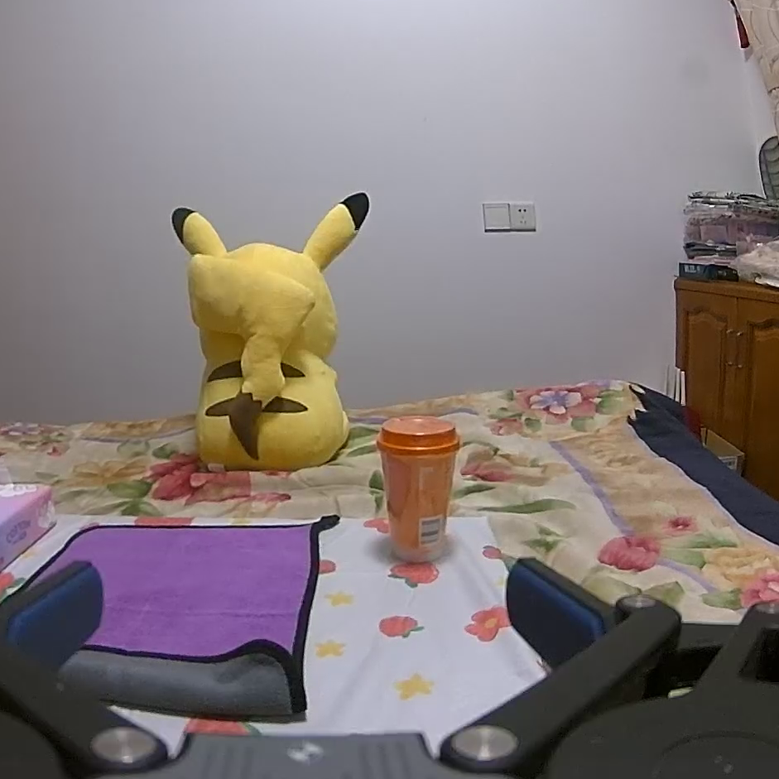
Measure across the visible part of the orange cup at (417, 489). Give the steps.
Real size ≈ 6.4 cm
Edge pixels: (385, 489), (450, 489)
Size in pixels = 450 - 385 = 65 px
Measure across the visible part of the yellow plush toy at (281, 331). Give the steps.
Real size ≈ 35.5 cm
Edge pixels: (274, 245), (293, 470)
Size in pixels = √((293 - 274)² + (470 - 245)²) = 226 px
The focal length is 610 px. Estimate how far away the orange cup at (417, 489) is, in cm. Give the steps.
Depth = focal length × real size / size in pixels = 610 × 6.4 / 65 = 60.1 cm
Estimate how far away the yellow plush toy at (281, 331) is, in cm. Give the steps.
Depth = focal length × real size / size in pixels = 610 × 35.5 / 226 = 95.8 cm
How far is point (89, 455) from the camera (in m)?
1.09
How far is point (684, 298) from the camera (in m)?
1.71
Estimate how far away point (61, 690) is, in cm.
6.5
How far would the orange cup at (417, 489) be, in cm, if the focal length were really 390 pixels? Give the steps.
Depth = focal length × real size / size in pixels = 390 × 6.4 / 65 = 38.4 cm
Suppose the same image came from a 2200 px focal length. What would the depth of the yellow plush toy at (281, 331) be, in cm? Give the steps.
Depth = focal length × real size / size in pixels = 2200 × 35.5 / 226 = 345.6 cm
